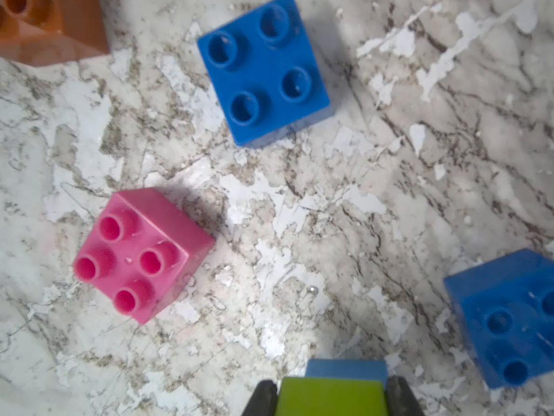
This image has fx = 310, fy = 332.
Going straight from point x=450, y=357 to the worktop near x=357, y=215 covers 6 centimeters.
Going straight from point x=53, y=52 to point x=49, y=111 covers 2 centimeters.
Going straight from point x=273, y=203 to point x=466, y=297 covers 7 centimeters.
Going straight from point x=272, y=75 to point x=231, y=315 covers 9 centimeters.
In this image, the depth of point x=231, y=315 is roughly 13 centimeters.
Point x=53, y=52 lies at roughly 12 centimeters from the camera.
